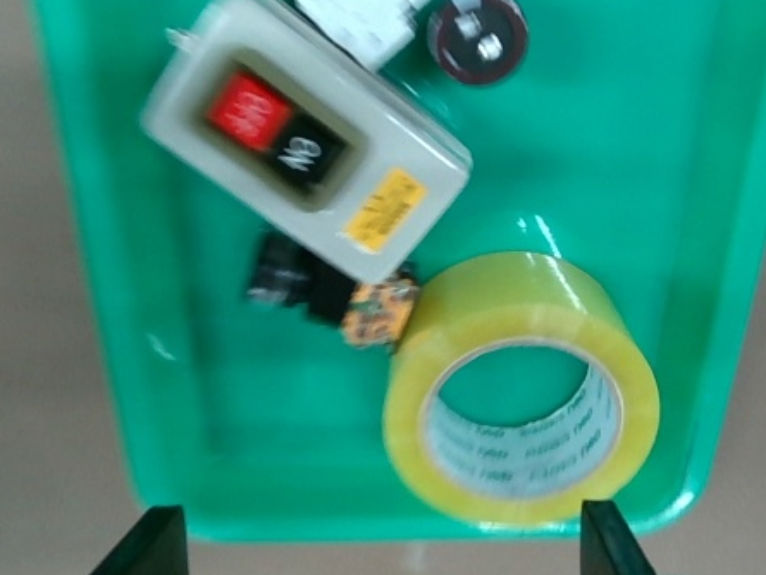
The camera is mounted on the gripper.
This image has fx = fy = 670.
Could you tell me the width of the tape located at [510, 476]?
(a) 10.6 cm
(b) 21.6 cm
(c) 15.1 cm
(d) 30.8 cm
a
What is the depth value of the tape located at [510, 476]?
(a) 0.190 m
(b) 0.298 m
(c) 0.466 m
b
